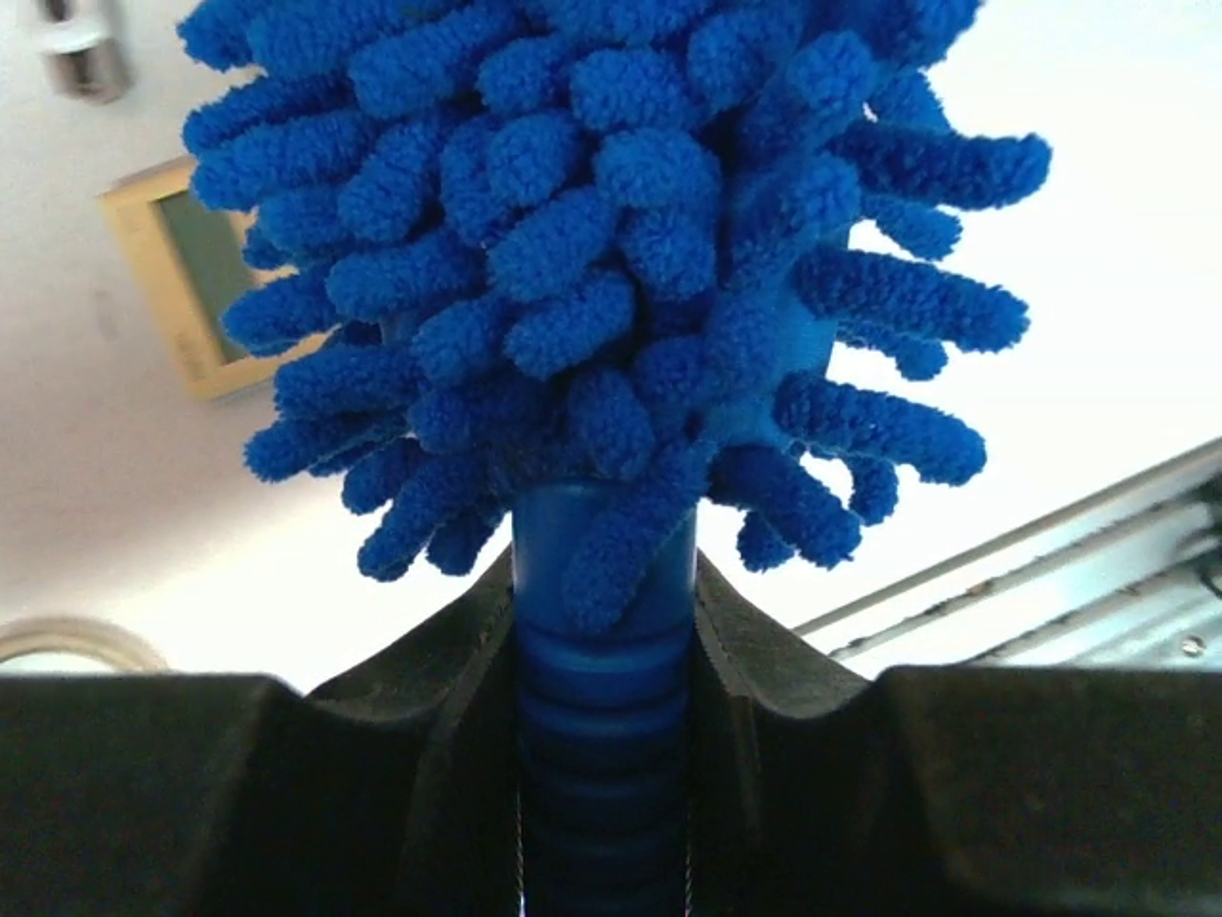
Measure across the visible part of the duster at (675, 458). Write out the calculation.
Actual size: about 8.6 cm
Edges: (249, 458), (984, 458)
Size in pixels = 984 - 249 = 735 px
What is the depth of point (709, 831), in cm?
8.2
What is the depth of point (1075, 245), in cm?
30.5
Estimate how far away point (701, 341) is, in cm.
7.8
